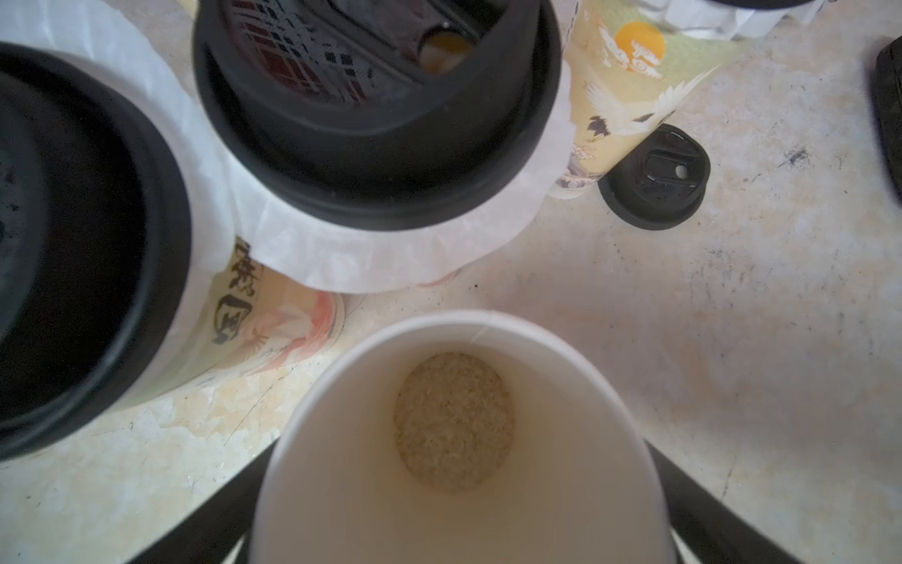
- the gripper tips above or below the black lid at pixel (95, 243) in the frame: Below
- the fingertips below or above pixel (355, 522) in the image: Above
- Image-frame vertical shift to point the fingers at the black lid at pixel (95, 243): Up
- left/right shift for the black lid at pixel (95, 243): Left: 7.4 centimetres
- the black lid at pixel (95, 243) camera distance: 6.4 centimetres
